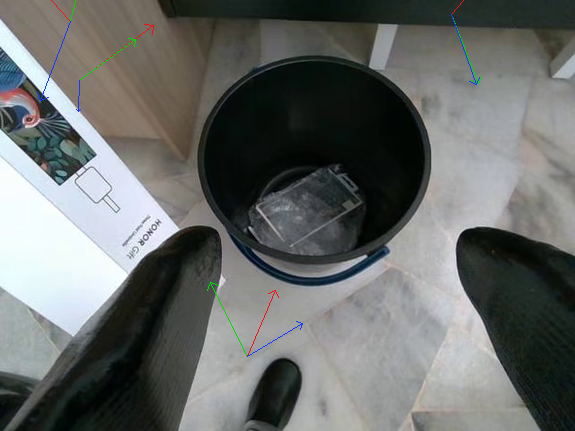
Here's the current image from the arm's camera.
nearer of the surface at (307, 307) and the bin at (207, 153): The bin at (207, 153).
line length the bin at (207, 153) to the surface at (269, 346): 36.8cm.
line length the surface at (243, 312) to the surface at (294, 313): 9.3cm.
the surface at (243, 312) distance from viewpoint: 65.5cm.
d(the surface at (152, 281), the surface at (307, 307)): 61.1cm.
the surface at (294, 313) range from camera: 65.1cm.
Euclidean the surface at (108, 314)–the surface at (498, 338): 8.4cm.
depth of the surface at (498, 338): 8.4cm.
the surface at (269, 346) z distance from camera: 63.8cm.
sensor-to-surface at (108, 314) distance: 6.2cm.
